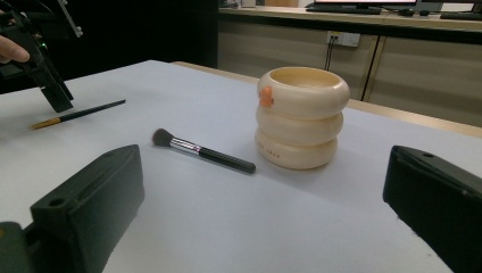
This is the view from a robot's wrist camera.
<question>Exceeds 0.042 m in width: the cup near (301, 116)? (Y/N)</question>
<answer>Y</answer>
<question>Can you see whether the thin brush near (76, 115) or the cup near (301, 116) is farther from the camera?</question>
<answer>the thin brush</answer>
